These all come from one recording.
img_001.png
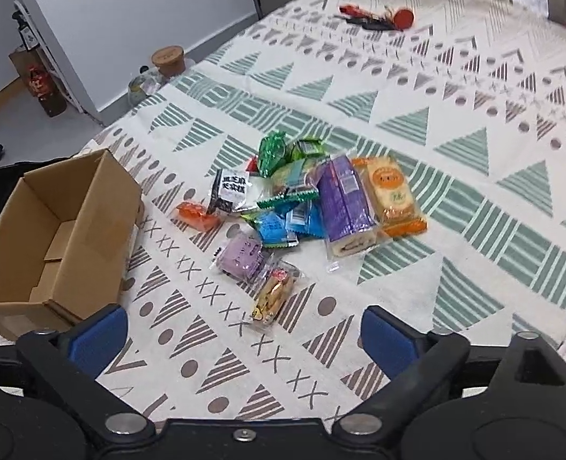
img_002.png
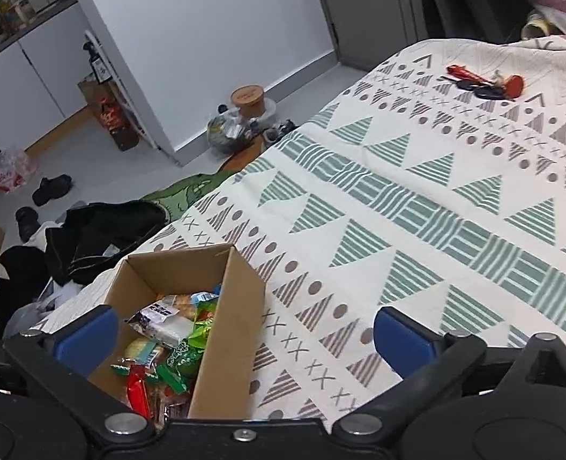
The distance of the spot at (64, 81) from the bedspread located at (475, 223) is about ninety-eight inches.
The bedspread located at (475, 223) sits seventeen inches from the camera.
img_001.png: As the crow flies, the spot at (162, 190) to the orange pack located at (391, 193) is eleven inches.
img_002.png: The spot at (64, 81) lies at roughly eighty-three inches from the camera.
